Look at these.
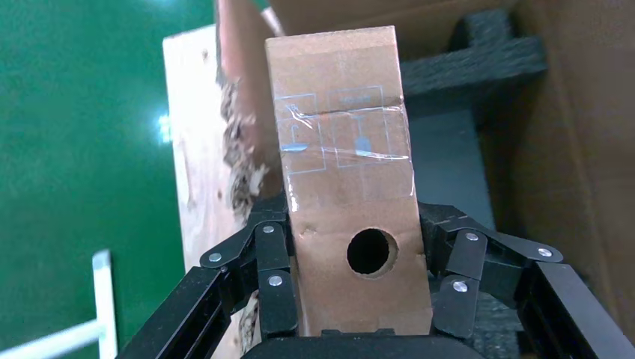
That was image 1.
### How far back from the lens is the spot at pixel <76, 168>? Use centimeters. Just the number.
49.5

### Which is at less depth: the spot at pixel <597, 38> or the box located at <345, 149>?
box located at <345, 149>

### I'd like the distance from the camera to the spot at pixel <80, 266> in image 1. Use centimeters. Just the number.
49.2

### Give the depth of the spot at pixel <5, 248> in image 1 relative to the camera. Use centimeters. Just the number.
51.8

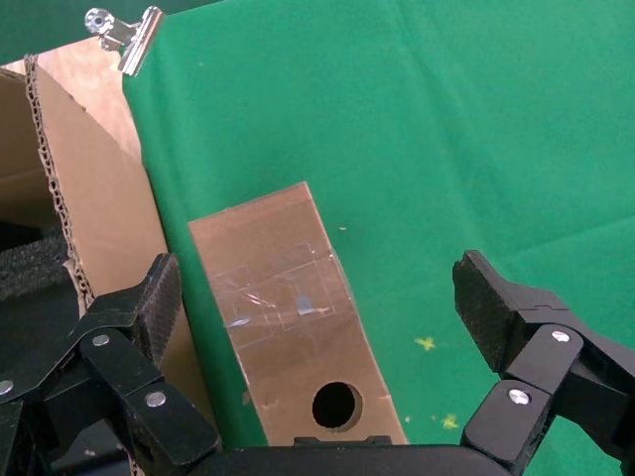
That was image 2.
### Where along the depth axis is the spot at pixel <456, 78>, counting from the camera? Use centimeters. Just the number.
46.8

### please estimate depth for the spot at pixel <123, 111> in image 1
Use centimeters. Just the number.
47.9

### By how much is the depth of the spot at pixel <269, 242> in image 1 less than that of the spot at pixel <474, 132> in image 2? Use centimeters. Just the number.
35.0

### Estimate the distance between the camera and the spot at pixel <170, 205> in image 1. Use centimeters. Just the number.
46.5

